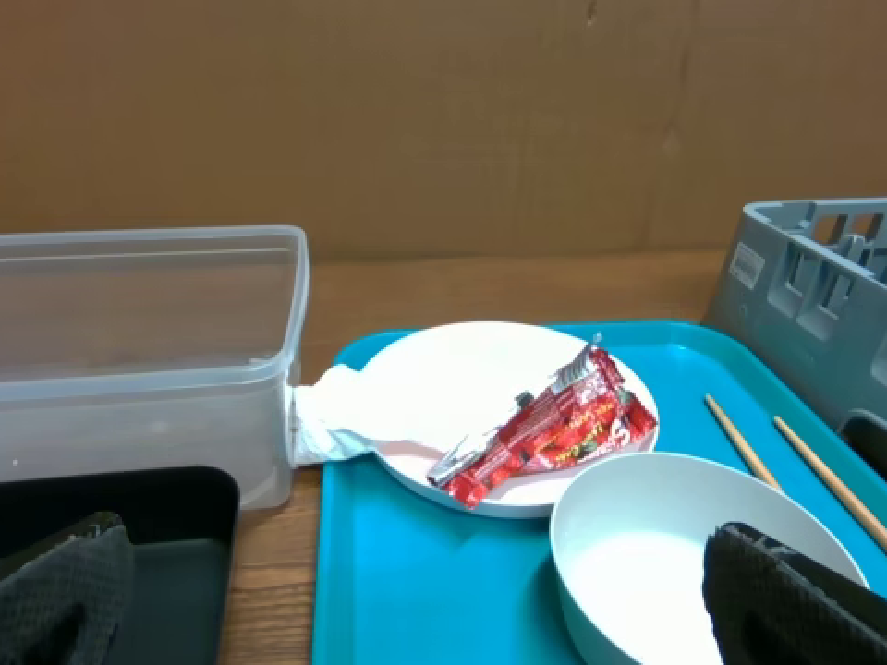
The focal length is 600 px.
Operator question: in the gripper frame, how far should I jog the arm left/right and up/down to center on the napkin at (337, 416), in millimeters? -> 46 millimeters to the left; 111 millimeters down.
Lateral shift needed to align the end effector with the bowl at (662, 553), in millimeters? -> 114 millimeters to the right.
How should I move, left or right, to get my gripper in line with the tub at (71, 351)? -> Left.
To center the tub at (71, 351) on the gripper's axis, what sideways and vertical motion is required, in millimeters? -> 257 millimeters to the left; 130 millimeters down.
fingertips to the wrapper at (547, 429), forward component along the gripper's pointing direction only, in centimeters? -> 21.0 centimeters.
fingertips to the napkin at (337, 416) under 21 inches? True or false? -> True.
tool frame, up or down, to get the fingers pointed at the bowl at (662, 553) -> Down.
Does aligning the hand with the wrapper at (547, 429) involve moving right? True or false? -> True.
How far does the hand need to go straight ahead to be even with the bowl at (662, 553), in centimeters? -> 14.0 centimeters.
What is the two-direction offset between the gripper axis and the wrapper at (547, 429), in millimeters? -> 70 millimeters to the right; 125 millimeters down.
